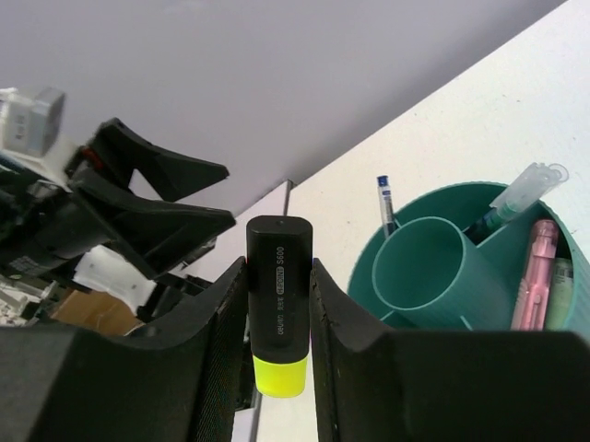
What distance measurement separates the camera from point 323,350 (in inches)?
3.35

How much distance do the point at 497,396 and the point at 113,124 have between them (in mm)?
371

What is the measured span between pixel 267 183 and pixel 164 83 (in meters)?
0.25

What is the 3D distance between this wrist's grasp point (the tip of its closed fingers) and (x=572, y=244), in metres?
0.15

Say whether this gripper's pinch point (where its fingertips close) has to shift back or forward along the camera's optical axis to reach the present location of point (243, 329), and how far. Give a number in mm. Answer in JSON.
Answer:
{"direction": "back", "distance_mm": 22}

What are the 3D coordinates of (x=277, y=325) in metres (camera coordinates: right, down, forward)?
(-0.007, 0.040, 0.144)

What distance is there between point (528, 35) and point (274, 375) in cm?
49.1

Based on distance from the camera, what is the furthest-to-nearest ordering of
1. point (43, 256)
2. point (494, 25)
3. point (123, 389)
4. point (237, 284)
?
point (494, 25)
point (43, 256)
point (237, 284)
point (123, 389)

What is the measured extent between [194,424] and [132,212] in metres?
0.23

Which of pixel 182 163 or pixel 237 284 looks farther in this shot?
pixel 182 163

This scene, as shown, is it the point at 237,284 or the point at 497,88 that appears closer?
the point at 237,284

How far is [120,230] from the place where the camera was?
27.7 centimetres

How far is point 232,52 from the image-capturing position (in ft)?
1.73

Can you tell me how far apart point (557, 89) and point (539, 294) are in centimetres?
26.5

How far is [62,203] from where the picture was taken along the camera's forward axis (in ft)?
0.94

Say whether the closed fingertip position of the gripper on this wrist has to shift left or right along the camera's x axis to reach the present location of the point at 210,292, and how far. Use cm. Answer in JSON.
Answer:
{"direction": "left", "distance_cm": 1.9}

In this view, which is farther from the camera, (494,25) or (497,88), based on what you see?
(494,25)

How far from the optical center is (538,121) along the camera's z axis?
0.35m

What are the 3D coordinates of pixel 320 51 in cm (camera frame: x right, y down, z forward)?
(3.6, -25.2, 51.4)

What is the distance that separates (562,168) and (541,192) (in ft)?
0.51

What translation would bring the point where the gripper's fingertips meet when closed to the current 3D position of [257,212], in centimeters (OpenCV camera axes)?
(-6.7, -4.5, 56.1)

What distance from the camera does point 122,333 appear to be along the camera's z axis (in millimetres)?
898

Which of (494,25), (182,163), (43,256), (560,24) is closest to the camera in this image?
(43,256)

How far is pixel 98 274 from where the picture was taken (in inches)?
19.67

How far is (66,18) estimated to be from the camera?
1.684 feet

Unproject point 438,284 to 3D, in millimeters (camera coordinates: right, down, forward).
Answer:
(101, 41, 254)

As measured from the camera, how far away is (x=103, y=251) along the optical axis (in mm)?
498
